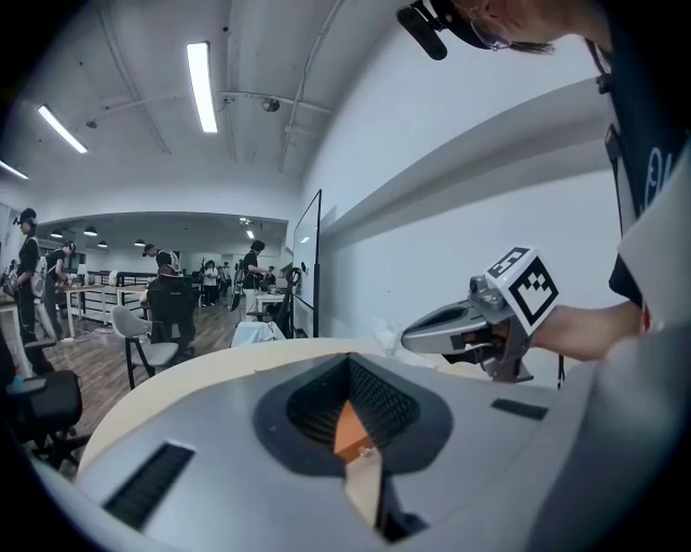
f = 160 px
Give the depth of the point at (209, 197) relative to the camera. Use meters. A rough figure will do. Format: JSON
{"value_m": 2.35}
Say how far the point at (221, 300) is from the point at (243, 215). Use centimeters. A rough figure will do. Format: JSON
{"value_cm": 355}
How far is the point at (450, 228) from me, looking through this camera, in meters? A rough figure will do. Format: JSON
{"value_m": 0.57}
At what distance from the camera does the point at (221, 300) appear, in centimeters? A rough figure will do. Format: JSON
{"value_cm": 465}
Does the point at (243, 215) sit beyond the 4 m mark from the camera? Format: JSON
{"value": false}
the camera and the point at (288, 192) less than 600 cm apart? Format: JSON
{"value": true}
